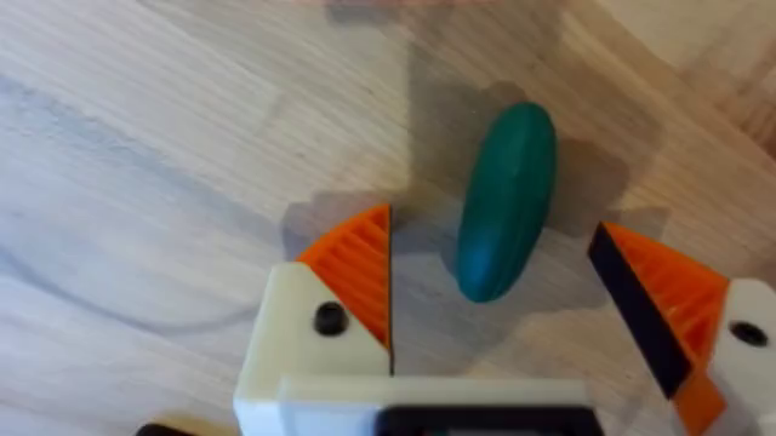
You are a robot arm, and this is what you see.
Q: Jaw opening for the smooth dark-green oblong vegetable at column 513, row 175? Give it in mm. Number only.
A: 31
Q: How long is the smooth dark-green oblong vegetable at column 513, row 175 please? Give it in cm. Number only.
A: 8
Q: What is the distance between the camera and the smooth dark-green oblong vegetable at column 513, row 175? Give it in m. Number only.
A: 0.16
